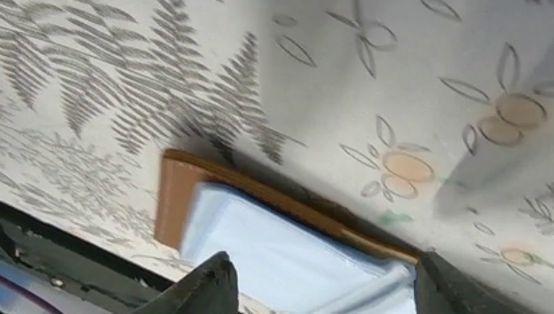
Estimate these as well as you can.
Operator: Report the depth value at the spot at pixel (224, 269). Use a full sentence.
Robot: The camera sees the spot at pixel (224, 269) at a depth of 13.3 centimetres.
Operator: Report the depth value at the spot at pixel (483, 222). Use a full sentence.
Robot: The camera sees the spot at pixel (483, 222) at a depth of 14.6 centimetres.
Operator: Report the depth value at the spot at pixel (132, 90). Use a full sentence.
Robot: The camera sees the spot at pixel (132, 90) at a depth of 16.9 centimetres.
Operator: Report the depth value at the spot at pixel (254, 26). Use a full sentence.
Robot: The camera sees the spot at pixel (254, 26) at a depth of 12.5 centimetres.
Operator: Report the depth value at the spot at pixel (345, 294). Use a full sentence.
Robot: The camera sees the spot at pixel (345, 294) at a depth of 20.3 centimetres.
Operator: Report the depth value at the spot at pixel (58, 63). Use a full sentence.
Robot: The camera sees the spot at pixel (58, 63) at a depth of 17.6 centimetres.
